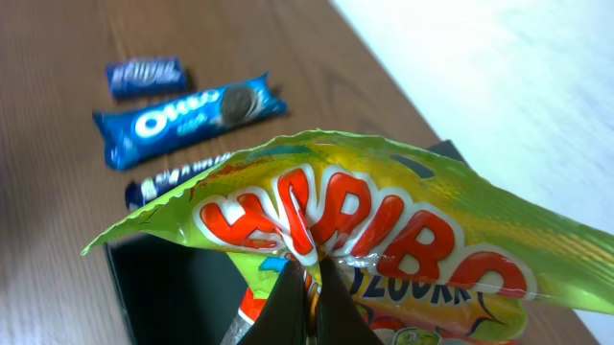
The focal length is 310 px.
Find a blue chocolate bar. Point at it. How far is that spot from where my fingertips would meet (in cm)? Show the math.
Where the fingertips would meet: at (303, 285), depth: about 9.5 cm
Blue chocolate bar: at (141, 77), depth: about 32.8 cm
Ahead = object depth - fingertip depth = 32.8 - 9.5 = 23.3 cm
Right of the fingertips: about -17.2 cm
Down from the fingertips: about -13.5 cm
Total distance = sqrt(ahead^2 + right^2 + down^2) = sqrt(23.3^2 + (-17.2)^2 + (-13.5)^2) = 32.0 cm
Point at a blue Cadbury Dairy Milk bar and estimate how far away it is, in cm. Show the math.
Location: (144, 133)
Opposite edges: (105, 141), (283, 102)
Size in the image = sqrt((283 - 105)^2 + (141 - 102)^2) = 182 px
Physical size: about 18.2 cm
Distance = focal length * physical size / size in the image = 310 * 18.2 / 182 = 31.0 cm
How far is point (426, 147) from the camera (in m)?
0.43
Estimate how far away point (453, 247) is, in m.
0.11
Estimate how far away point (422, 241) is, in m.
0.11
